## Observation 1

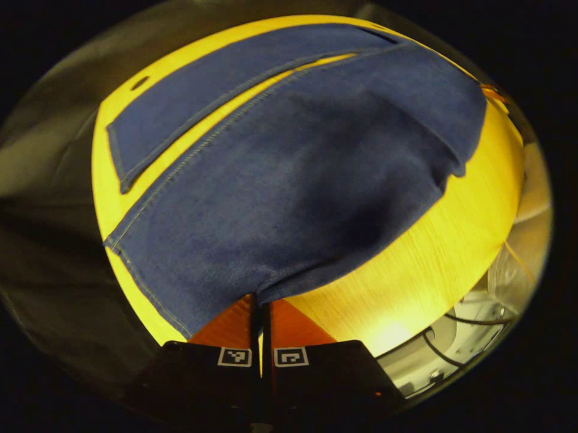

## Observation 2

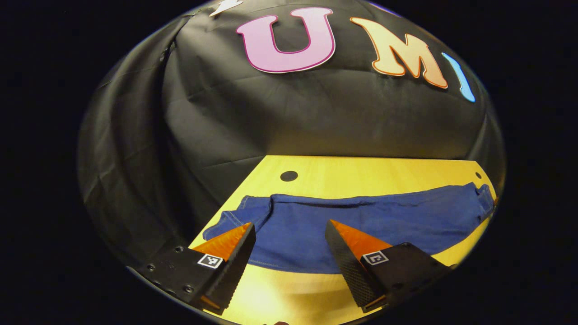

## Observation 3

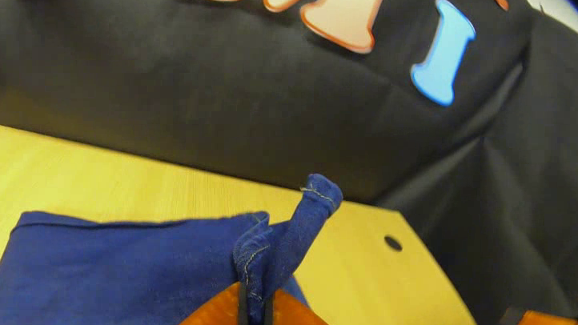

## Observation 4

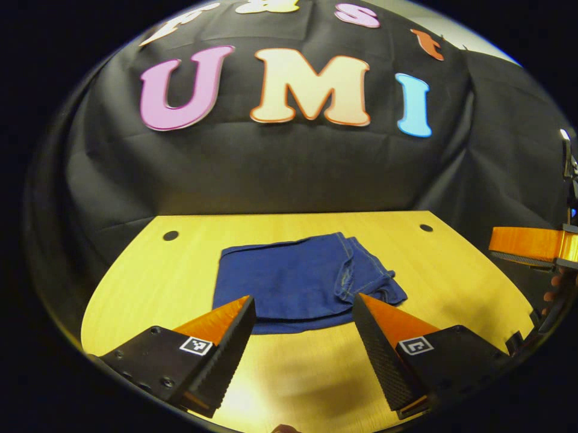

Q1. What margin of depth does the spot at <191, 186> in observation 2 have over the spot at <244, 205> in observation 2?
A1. Approximately 0.250 m.

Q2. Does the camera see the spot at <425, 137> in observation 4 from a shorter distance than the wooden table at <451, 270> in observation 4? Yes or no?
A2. No.

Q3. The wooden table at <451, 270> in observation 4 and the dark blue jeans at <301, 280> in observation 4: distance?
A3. Around 0.384 m.

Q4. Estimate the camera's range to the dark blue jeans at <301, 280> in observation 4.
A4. Somewhere near 0.342 m.

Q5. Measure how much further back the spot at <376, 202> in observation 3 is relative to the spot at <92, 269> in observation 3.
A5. It's 0.432 m farther away.

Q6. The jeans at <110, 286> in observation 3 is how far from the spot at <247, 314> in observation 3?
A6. approx 0.171 m

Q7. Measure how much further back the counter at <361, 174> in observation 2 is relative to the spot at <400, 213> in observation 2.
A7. Approximately 0.157 m.

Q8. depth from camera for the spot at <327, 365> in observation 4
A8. About 0.187 m.

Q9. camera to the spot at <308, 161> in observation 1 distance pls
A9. Roughly 0.121 m.

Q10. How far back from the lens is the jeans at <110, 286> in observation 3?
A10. About 0.168 m from the camera.

